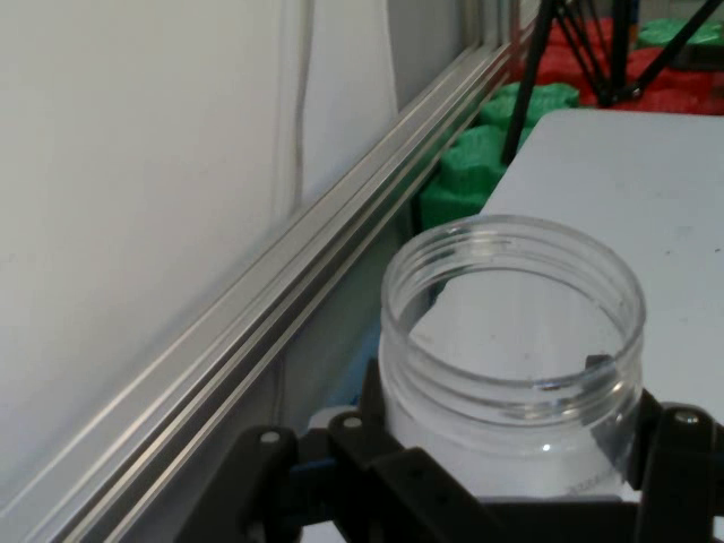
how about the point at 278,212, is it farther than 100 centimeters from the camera No
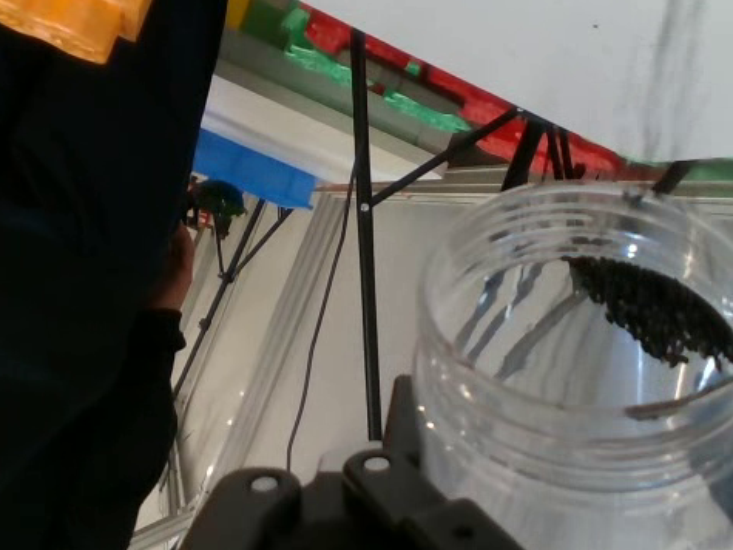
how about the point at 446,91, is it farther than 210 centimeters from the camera No
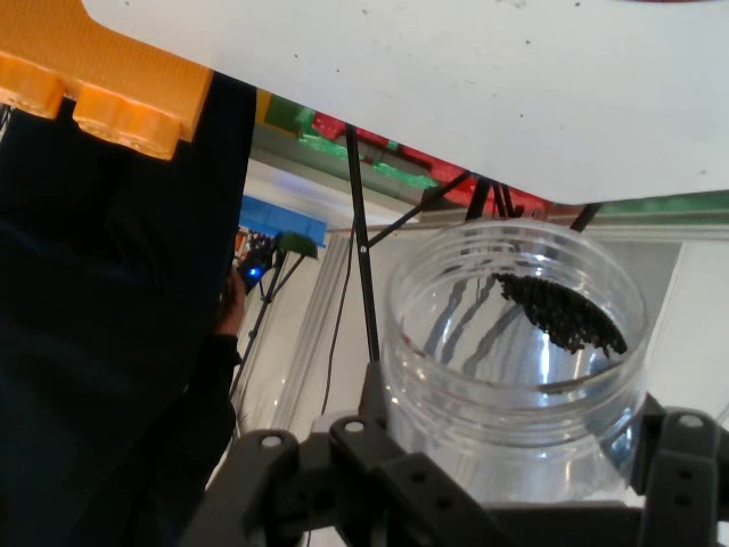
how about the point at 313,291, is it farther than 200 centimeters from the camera Yes
